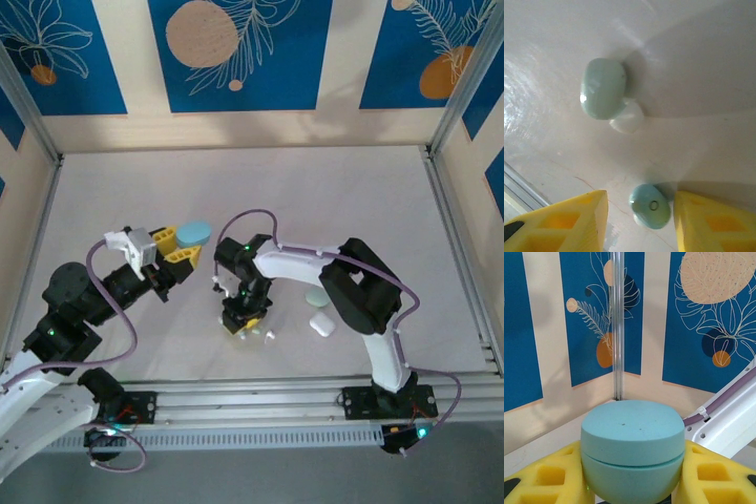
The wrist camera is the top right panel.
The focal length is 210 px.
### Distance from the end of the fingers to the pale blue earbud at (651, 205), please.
7 mm.

